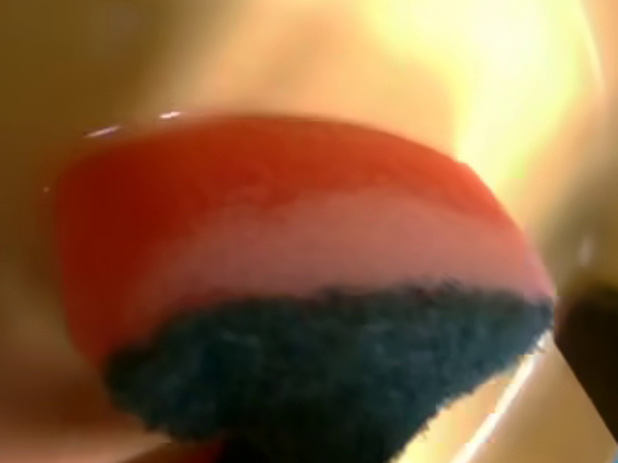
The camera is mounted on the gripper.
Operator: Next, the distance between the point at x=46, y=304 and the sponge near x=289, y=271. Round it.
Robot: ~3 centimeters
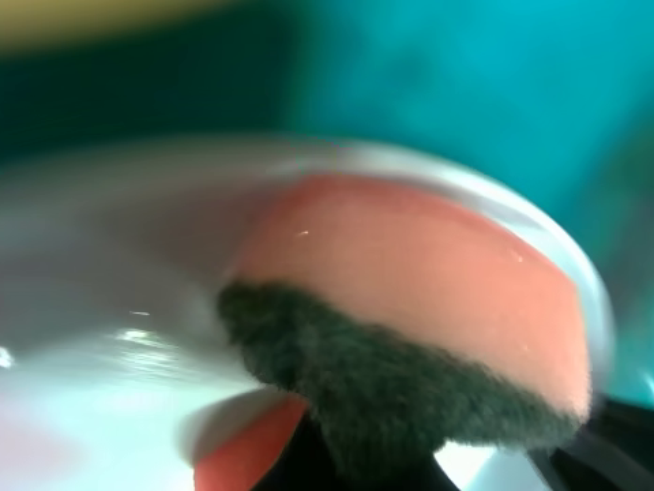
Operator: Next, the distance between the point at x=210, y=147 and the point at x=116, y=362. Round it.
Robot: ~6 centimeters
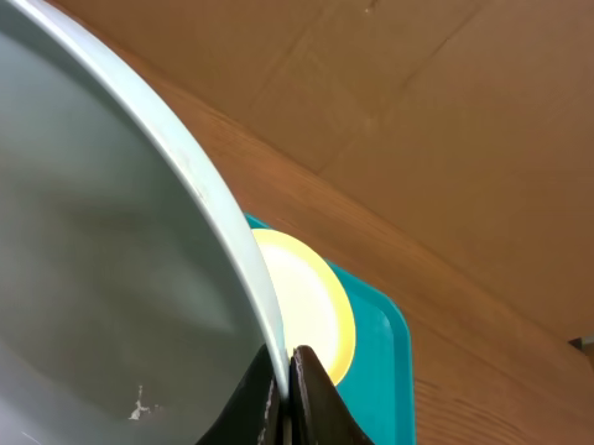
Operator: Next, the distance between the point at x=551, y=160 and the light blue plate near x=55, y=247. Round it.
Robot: ~64 centimeters
